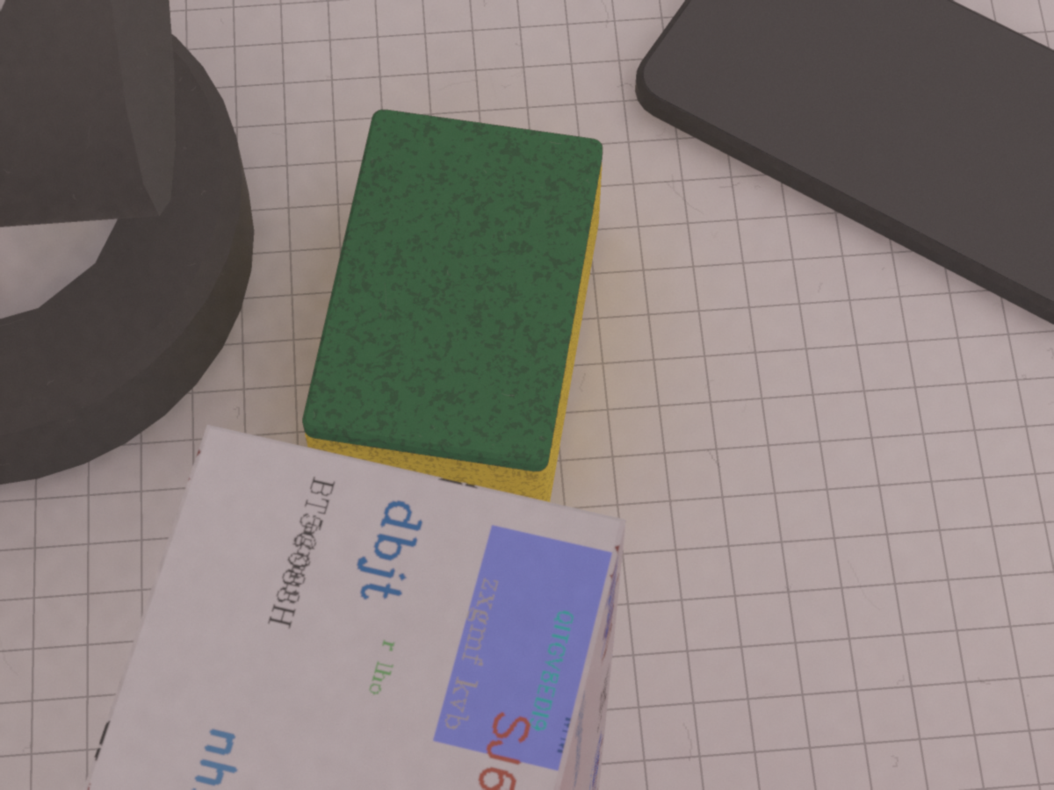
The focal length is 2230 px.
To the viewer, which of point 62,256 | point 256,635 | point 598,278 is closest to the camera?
point 256,635

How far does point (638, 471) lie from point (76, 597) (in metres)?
0.138

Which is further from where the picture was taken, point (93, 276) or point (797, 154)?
point (797, 154)

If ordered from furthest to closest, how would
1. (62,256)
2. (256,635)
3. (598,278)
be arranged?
(598,278), (62,256), (256,635)

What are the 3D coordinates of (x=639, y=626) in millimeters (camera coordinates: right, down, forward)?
(27, 55, 529)

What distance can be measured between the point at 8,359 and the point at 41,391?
12 millimetres

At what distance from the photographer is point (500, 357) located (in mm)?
517

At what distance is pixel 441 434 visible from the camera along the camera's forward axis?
508 mm

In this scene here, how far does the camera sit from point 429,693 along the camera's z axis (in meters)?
0.337

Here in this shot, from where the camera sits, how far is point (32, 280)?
0.516 meters

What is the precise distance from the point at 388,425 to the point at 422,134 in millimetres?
78

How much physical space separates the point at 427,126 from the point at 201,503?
8.32 inches

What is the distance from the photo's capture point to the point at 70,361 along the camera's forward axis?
0.520 m

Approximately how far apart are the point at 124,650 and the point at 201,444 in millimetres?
183

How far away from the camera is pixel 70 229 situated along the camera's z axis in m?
0.513

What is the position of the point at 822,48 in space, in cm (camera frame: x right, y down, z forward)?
(7.8, -9.1, 58.9)

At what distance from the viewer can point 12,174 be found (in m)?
0.445

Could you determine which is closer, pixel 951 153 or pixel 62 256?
pixel 62 256

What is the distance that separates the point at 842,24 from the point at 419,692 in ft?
1.013

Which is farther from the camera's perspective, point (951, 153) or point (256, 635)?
point (951, 153)

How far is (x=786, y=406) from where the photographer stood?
0.553m

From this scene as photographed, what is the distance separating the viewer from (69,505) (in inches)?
21.35

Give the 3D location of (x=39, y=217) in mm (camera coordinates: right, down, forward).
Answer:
(-102, -37, 467)
